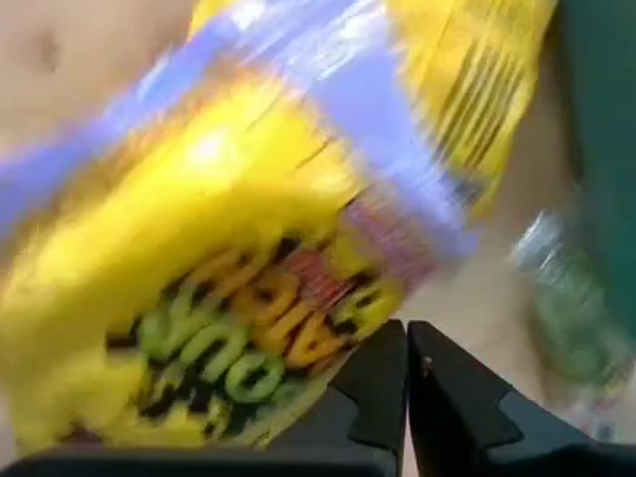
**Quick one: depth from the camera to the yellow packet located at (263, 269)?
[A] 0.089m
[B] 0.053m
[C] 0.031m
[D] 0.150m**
[A] 0.089m

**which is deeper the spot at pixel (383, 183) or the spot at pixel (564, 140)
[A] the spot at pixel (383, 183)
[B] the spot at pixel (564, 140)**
[B] the spot at pixel (564, 140)

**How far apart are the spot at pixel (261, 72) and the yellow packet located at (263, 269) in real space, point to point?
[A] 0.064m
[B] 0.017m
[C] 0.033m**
[C] 0.033m

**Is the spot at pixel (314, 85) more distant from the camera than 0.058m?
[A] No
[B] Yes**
[B] Yes

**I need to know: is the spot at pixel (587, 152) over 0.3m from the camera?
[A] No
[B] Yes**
[A] No

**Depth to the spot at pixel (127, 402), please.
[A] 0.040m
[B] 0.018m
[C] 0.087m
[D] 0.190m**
[C] 0.087m

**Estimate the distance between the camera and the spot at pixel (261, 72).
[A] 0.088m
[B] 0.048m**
[A] 0.088m

